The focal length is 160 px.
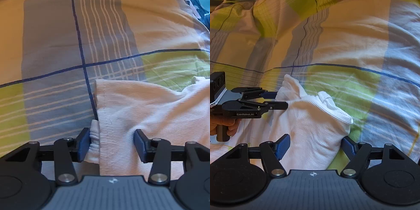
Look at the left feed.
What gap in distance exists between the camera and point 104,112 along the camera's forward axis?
0.493ft

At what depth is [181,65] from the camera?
20.0cm

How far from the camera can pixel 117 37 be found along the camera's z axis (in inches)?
7.61

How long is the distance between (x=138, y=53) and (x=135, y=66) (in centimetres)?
1.9

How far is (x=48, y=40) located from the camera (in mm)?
179

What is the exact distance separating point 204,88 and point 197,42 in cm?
10.5

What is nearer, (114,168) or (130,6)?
(114,168)

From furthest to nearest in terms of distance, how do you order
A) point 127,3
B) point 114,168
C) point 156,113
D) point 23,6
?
point 127,3 → point 23,6 → point 156,113 → point 114,168

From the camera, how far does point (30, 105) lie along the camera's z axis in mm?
159

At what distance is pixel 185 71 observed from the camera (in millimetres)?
199

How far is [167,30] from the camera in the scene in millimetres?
209

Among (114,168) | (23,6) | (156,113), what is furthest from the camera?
(23,6)

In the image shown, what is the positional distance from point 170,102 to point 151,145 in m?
0.077

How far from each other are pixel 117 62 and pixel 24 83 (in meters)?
0.113

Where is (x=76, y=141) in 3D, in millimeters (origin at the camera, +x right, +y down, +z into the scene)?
(-20, 26, 109)

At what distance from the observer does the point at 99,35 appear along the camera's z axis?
0.625ft

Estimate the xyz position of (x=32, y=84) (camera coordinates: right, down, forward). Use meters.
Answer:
(-0.082, -0.021, 0.164)

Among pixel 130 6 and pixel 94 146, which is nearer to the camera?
pixel 94 146

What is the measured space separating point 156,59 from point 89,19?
4.15 inches

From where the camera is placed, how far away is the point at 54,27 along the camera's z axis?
183 millimetres

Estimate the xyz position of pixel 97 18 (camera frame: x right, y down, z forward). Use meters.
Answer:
(-0.011, -0.117, 0.195)

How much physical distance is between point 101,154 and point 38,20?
185mm

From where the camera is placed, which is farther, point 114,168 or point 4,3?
point 4,3
